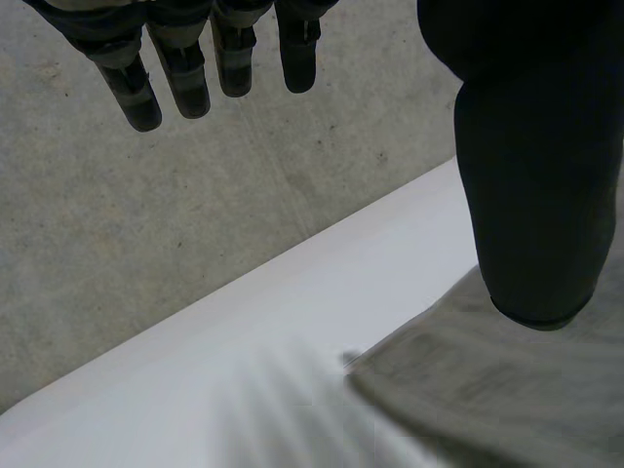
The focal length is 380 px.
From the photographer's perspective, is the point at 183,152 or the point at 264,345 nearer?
the point at 264,345

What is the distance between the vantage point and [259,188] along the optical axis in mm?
685

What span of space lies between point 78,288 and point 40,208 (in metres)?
0.132

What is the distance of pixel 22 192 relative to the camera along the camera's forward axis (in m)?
0.554

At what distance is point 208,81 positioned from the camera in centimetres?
63.4

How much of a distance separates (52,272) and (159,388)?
0.298 metres

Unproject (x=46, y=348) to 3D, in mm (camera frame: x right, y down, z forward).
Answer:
(-410, 172, 584)

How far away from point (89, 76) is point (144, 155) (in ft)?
0.447

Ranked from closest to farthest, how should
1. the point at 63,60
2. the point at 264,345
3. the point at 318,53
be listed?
the point at 264,345 < the point at 63,60 < the point at 318,53

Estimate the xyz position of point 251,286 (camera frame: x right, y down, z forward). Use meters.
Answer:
(-0.099, 0.078, 0.613)

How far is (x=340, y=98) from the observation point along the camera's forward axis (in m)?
0.727

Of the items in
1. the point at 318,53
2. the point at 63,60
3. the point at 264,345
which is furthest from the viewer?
the point at 318,53

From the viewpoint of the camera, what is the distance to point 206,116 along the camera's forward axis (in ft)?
2.093

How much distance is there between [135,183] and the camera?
23.94 inches

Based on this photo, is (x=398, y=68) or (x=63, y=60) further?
(x=398, y=68)

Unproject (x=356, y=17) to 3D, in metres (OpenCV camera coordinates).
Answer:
(0.083, -0.419, 0.723)

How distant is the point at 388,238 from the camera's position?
0.563 m

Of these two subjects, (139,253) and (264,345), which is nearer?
(264,345)

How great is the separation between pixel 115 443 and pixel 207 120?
0.481 metres

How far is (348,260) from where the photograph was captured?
550 millimetres

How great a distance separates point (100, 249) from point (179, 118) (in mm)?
244

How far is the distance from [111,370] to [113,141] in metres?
0.341

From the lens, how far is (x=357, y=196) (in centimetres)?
76.0
